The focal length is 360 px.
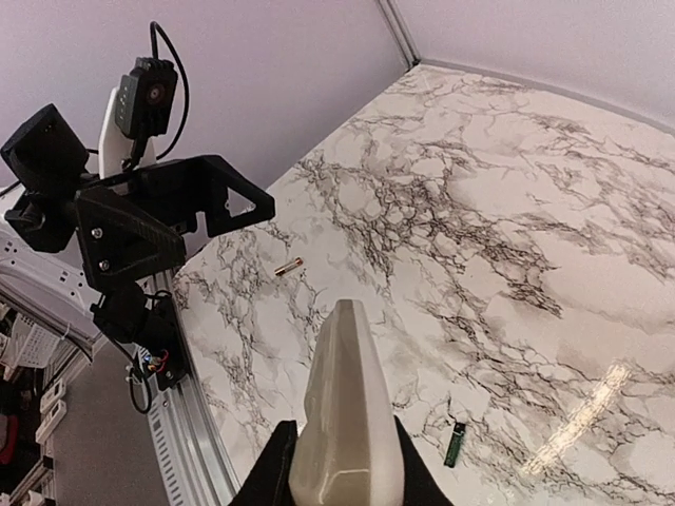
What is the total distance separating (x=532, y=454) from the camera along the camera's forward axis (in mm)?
245

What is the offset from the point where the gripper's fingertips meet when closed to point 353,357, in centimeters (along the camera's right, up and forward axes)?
(0.4, 2.2, 0.1)

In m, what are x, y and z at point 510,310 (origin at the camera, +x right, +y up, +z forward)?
(0.184, -0.061, 0.334)

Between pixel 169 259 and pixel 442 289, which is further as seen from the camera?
pixel 442 289

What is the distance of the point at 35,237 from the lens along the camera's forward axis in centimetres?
27.1

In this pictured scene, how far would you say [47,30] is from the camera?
0.396 metres

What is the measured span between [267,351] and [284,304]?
71mm

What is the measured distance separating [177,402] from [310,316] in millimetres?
250

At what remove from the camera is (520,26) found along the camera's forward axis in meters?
0.469

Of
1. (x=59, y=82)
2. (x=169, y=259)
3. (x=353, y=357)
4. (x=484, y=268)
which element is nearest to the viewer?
(x=353, y=357)

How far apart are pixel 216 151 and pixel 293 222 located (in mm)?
238

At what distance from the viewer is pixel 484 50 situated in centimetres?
58.0

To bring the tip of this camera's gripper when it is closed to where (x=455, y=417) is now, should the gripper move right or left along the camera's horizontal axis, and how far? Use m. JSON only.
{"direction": "right", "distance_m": 0.115}

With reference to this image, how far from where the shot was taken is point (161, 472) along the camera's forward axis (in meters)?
0.416

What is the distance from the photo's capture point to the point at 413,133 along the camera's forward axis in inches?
22.70

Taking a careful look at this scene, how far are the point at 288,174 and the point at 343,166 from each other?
12.5 cm

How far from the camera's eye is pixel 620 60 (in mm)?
350

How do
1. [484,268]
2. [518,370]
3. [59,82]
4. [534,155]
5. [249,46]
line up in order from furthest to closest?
[249,46]
[59,82]
[534,155]
[484,268]
[518,370]

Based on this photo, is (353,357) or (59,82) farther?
(59,82)

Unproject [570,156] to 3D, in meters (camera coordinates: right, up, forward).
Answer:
(0.316, 0.123, 0.394)

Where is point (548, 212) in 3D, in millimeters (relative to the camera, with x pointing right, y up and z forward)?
(257, 44, 371)

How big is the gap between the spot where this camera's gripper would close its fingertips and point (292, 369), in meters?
0.347

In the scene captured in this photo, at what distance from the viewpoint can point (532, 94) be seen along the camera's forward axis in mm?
494

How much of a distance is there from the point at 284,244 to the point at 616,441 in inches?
20.04

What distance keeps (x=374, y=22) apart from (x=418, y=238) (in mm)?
572

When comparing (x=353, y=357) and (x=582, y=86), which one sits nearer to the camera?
(x=353, y=357)

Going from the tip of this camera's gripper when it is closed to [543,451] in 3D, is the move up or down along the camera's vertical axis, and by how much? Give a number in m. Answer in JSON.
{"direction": "down", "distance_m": 0.121}
